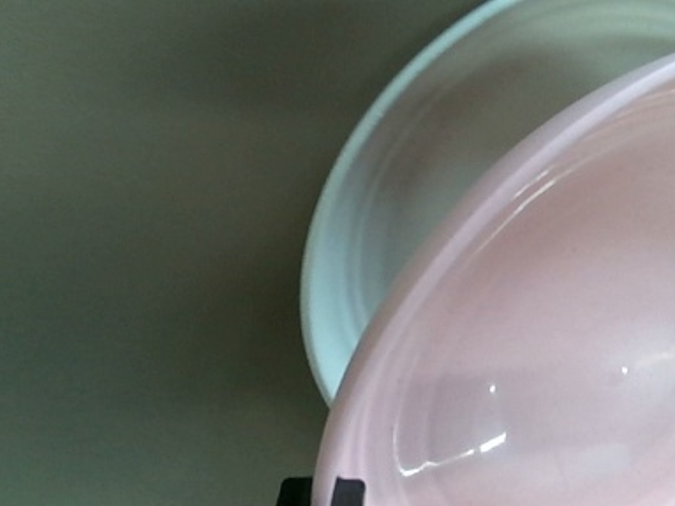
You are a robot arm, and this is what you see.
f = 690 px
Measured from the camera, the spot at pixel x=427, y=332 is 0.177 m away.
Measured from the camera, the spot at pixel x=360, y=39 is 0.194 m away.
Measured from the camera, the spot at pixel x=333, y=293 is 0.214 m away.
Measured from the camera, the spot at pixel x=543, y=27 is 0.196 m away.
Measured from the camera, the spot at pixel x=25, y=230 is 0.205 m away.
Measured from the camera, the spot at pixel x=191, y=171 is 0.204 m away.
